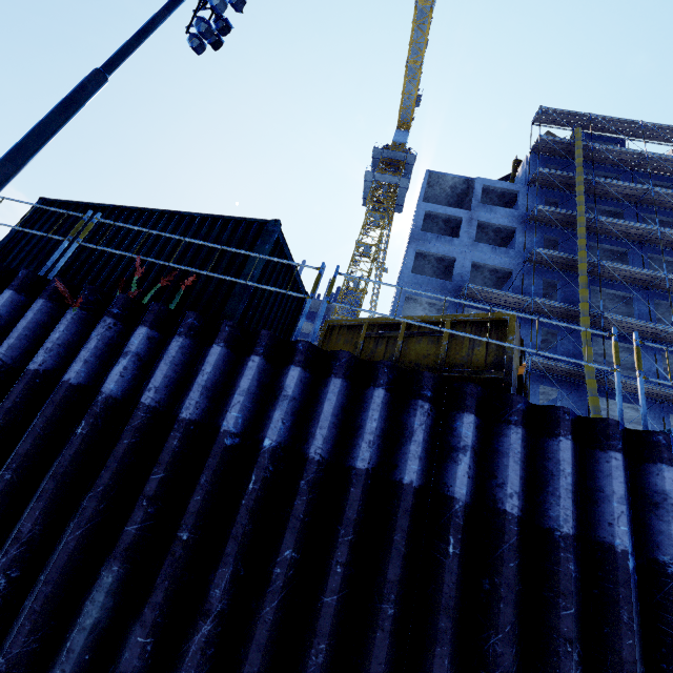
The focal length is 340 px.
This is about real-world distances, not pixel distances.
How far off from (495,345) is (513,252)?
22694mm

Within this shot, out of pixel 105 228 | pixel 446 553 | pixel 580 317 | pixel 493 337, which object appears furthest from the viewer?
pixel 580 317

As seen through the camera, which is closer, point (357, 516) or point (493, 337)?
point (357, 516)

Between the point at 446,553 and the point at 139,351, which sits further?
the point at 139,351

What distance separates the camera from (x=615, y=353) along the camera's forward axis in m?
4.27

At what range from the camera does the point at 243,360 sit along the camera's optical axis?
4.09 metres

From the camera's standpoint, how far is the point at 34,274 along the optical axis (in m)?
4.61

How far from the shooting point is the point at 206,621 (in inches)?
115

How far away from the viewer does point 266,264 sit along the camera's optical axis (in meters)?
6.26

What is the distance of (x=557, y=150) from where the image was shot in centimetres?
2792

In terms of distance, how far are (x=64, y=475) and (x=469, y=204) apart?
3301cm

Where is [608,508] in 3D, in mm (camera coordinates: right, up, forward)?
(2660, -1683, 3293)

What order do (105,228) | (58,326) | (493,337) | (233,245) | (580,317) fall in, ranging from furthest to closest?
(580,317) > (105,228) > (233,245) > (493,337) > (58,326)

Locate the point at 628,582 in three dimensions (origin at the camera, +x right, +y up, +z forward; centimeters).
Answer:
(261, -220, 301)

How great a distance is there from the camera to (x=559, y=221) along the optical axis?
24.6 m

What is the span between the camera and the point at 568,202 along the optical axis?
2639 cm

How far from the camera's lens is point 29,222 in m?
7.47

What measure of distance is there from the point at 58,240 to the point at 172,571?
712 cm

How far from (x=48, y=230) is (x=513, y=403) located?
9336mm

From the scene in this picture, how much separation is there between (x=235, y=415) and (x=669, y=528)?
4.41 m

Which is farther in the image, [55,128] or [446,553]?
[55,128]

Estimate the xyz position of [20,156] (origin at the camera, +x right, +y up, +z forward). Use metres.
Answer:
(-6.39, 3.65, 6.80)

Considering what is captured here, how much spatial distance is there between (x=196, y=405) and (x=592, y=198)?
33.6m
